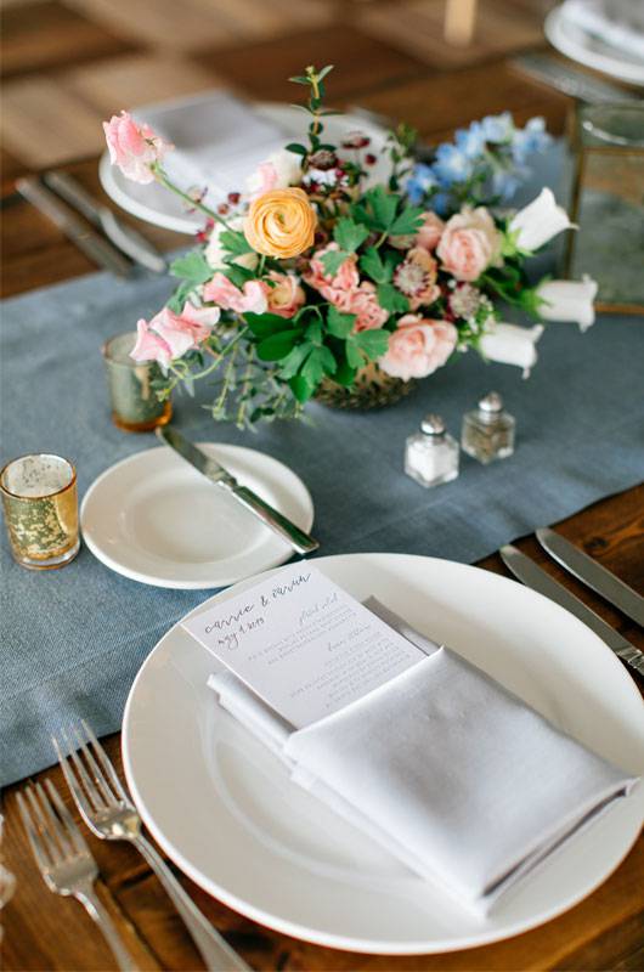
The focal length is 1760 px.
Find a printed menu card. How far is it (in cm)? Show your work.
Position in the image: (304, 644)
Opposite edges: (182, 622), (416, 663)
Apparent size = √((416 - 182)² + (663 - 622)²) = 238 px
Actual size ≈ 15.1 cm
Depth = focal length · actual size / apparent size = 1760 · 15.1 / 238 = 111.7 cm
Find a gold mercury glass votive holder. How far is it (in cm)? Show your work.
Position in the image: (133, 388)
Opposite edges: (116, 335), (148, 430)
Apparent size = √((148 - 116)² + (430 - 335)²) = 100 px
Actual size ≈ 7.8 cm
Depth = focal length · actual size / apparent size = 1760 · 7.8 / 100 = 137.3 cm
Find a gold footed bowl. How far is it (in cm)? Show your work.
Position in the image: (365, 390)
Opposite edges: (315, 396), (414, 384)
Apparent size = √((414 - 315)² + (396 - 384)²) = 100 px
Actual size ≈ 7.9 cm
Depth = focal length · actual size / apparent size = 1760 · 7.9 / 100 = 139.0 cm
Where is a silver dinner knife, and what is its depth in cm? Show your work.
Position in the image: (238, 491)
Opposite edges: (157, 429), (312, 551)
Apparent size = √((312 - 157)² + (551 - 429)²) = 197 px
Actual size ≈ 14.5 cm
Depth = focal length · actual size / apparent size = 1760 · 14.5 / 197 = 129.5 cm
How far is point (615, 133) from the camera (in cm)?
148.9
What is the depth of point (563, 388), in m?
1.452
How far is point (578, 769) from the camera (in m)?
1.032
